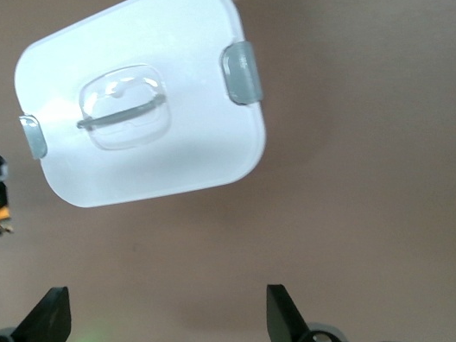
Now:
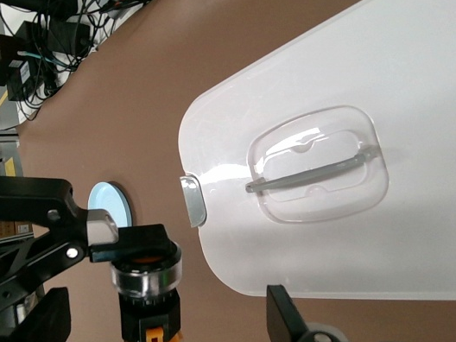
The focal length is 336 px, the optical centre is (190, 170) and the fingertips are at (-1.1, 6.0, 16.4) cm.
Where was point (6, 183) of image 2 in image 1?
out of view
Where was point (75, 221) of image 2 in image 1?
out of view
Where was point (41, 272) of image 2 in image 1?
out of view
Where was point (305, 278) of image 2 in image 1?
[124, 188]
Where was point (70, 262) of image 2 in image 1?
out of view
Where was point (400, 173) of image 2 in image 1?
[177, 113]
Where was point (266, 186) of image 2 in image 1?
[92, 123]
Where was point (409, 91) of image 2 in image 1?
[181, 59]
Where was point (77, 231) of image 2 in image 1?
out of view
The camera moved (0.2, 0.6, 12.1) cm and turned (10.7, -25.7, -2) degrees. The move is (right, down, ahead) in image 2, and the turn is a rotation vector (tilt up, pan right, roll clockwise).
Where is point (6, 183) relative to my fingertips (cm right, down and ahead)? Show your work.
Same point in image 1: out of view, so can't triangulate
Estimated depth ≈ 16.3 cm
Right of the camera = (x - centre x) * depth / focal length = (6 - 190) * 16.3 / 336 = -8.9 cm
Down from the camera = (y - centre y) * depth / focal length = (183 - 170) * 16.3 / 336 = 0.6 cm
From the fingertips = (right, down, depth) - fingertips = (-8.9, 0.6, 16.3) - (-1.1, 6.0, 16.4) = (-7.8, -5.4, -0.1) cm
Between the fingers? no
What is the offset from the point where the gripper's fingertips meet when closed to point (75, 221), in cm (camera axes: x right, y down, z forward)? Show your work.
Same point in image 1: out of view, so can't triangulate
Estimated depth ≈ 16.1 cm
Right of the camera = (x - centre x) * depth / focal length = (75 - 190) * 16.1 / 336 = -5.5 cm
Down from the camera = (y - centre y) * depth / focal length = (221 - 170) * 16.1 / 336 = 2.4 cm
From the fingertips = (right, down, depth) - fingertips = (-5.5, 2.4, 16.1) - (-1.1, 6.0, 16.4) = (-4.4, -3.6, -0.3) cm
Between the fingers? no
